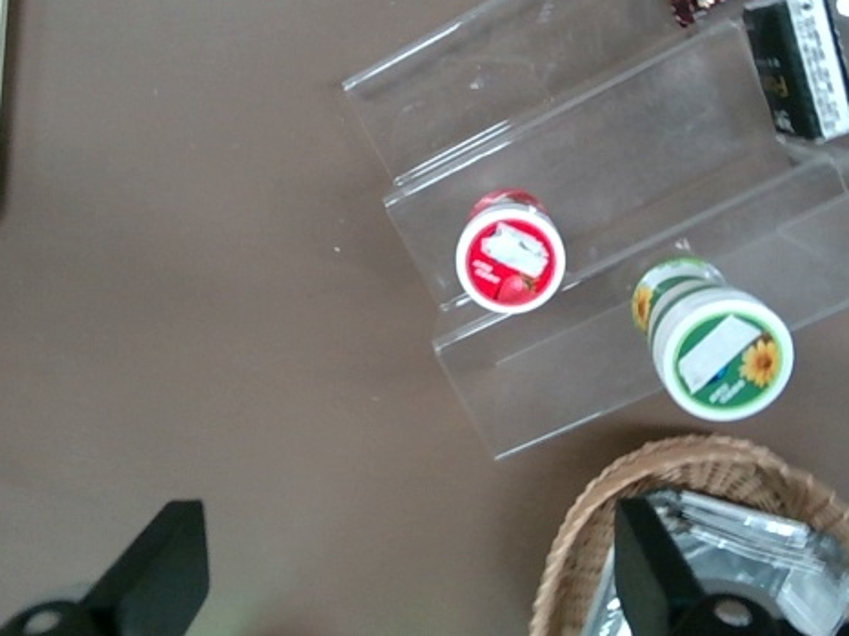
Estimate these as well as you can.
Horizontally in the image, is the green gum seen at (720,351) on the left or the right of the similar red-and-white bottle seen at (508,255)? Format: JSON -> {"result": "right"}
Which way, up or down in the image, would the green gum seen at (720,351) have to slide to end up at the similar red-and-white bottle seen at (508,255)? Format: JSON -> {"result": "up"}
